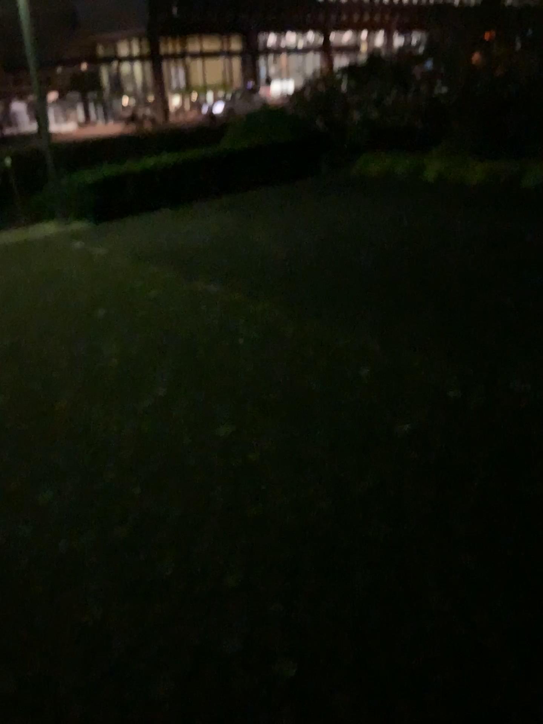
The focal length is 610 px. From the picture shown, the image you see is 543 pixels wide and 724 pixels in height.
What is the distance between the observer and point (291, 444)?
3.01m

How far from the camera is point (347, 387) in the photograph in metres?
3.48

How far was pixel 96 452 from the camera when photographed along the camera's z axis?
10.0 feet

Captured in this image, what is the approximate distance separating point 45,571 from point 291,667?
103cm

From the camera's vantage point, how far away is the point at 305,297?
4.90 meters

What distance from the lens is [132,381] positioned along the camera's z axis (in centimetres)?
372

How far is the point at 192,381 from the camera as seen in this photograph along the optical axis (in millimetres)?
3678

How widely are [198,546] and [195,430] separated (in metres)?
0.86

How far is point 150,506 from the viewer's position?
104 inches

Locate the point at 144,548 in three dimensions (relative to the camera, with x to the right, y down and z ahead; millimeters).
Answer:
(-498, 768, 2422)

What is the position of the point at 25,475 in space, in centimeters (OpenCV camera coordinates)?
(-117, 58, 292)

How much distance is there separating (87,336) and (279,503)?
242 centimetres

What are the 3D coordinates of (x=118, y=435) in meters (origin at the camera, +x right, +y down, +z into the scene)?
(-0.79, 0.42, 3.18)

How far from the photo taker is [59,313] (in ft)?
16.3

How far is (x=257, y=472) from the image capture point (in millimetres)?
2816
